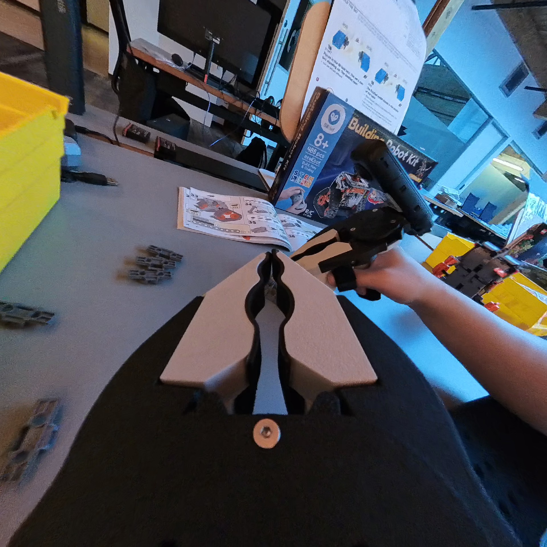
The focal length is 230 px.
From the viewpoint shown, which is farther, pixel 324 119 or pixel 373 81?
pixel 373 81

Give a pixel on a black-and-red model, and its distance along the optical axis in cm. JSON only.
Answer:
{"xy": [479, 266], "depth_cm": 41.8}

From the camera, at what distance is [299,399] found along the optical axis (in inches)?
8.04

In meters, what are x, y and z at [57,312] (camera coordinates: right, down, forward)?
(-0.165, 0.029, 0.175)

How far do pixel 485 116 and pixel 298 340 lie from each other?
720.3 centimetres

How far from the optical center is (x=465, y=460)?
0.049m

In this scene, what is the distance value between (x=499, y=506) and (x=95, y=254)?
42.1cm

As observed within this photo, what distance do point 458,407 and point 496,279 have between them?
23.0cm

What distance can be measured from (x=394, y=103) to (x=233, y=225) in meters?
0.529

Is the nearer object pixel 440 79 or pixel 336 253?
pixel 336 253

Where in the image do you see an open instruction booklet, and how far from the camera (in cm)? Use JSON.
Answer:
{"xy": [236, 216], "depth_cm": 38.9}

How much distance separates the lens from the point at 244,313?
0.087 m

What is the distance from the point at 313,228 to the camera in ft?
1.695

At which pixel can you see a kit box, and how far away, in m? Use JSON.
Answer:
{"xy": [325, 165], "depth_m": 0.469}

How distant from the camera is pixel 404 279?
10.87 inches

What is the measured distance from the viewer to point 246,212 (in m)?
0.403

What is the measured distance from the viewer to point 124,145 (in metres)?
0.429

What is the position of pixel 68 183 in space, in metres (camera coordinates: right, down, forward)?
(-0.253, -0.111, 0.284)

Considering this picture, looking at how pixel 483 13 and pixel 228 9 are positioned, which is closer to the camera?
pixel 228 9

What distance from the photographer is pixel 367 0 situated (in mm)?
446

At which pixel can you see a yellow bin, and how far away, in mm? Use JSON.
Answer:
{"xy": [29, 162], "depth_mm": 176}

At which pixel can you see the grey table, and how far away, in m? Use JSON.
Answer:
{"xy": [97, 225], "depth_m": 0.255}
